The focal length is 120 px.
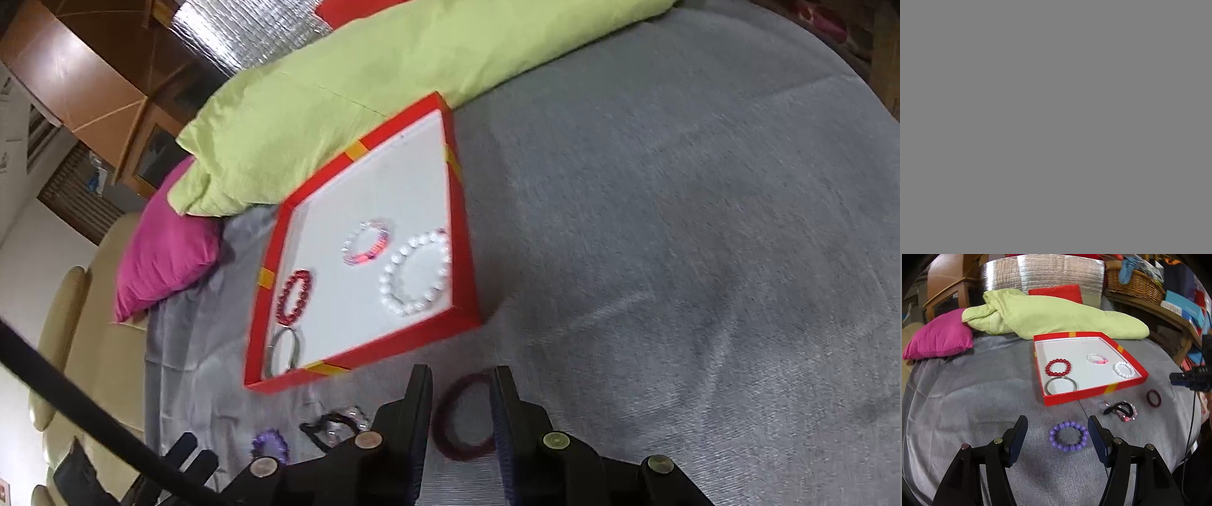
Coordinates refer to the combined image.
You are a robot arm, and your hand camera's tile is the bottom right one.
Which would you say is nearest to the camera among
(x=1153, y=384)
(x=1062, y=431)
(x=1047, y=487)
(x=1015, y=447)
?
(x=1015, y=447)

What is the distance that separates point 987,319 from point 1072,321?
1.061ft

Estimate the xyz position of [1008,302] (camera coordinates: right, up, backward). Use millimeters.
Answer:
(-178, 311, -332)

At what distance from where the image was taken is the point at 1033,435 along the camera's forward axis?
174 millimetres

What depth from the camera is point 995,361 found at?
332 mm

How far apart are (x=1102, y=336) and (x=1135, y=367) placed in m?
0.20

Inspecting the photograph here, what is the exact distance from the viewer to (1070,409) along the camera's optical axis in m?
0.21

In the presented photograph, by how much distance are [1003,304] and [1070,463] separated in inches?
19.47

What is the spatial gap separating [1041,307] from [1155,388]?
17.49 inches

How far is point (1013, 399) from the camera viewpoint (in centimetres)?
22.5

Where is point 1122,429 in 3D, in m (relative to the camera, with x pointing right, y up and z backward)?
(0.116, -0.075, -0.177)

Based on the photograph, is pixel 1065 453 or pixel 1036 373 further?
pixel 1036 373

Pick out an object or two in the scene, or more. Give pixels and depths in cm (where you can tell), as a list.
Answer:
- purple bracelet (1068, 436)
- red box (1096, 392): 22.3 cm

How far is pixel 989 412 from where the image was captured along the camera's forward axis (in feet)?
0.66

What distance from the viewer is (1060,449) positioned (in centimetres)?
16.0

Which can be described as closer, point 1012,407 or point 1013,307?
point 1012,407

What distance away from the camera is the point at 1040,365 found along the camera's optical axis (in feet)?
0.98

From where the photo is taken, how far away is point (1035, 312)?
352 millimetres
